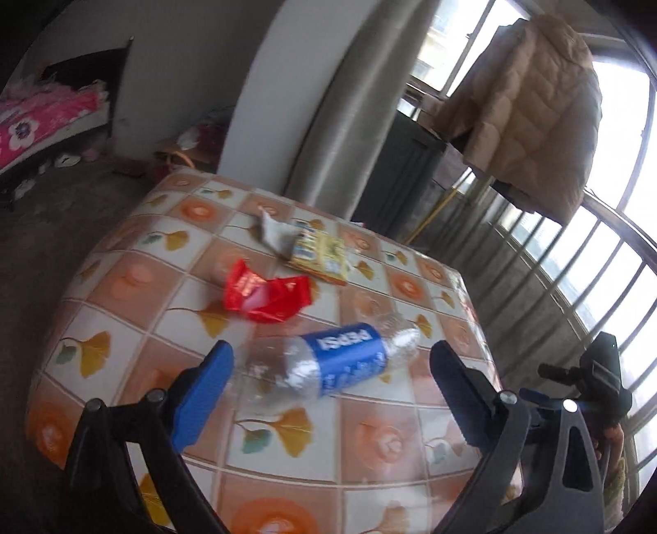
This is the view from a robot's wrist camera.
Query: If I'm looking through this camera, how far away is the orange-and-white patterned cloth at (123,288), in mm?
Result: About 213mm.
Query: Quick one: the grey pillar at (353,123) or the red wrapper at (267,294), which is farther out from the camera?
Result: the grey pillar
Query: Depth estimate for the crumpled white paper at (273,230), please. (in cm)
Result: That's 42.4cm.
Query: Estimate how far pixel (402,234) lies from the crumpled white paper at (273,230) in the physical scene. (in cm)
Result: Best guess: 86.3cm.
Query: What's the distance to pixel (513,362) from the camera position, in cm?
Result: 99.7cm, roughly.
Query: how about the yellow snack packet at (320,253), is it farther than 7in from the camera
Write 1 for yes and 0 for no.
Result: 1
